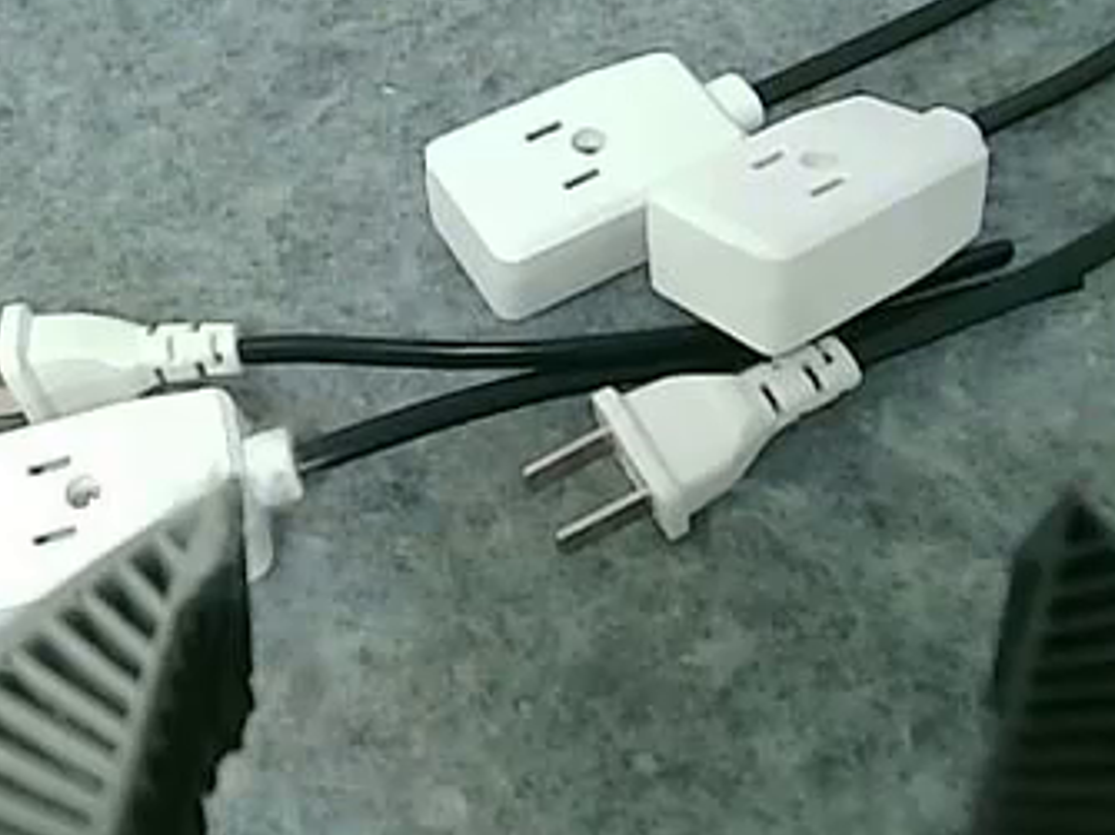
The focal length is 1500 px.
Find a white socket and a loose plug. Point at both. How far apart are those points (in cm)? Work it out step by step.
White socket: at (88, 510), depth ≈ 22.4 cm
Loose plug: at (680, 440), depth ≈ 22.1 cm
Difference across the image ≈ 8.8 cm
Depth difference = 22.4 − 22.1 = 0.3 cm
Straight-line distance = √(difference across the image² + depth difference²) = √(8.8² + 0.3²) = 8.8 cm
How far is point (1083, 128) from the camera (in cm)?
25.1
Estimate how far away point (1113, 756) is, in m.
0.087
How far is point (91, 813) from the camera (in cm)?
8.7
